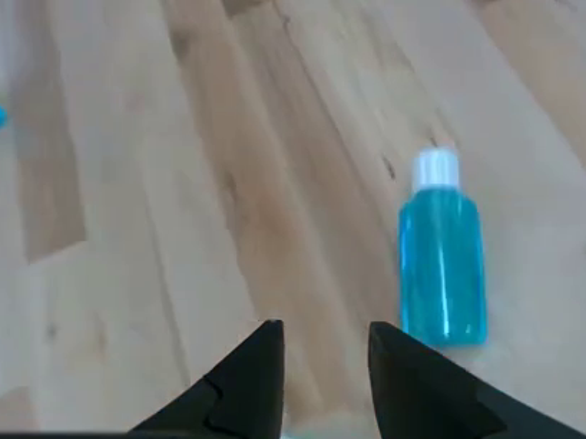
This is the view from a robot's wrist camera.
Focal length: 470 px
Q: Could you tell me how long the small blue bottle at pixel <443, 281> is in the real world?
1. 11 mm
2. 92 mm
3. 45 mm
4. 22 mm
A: 2
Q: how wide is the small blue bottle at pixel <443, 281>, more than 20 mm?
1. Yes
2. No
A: 1
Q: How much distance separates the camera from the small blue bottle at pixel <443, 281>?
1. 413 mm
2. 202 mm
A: 2
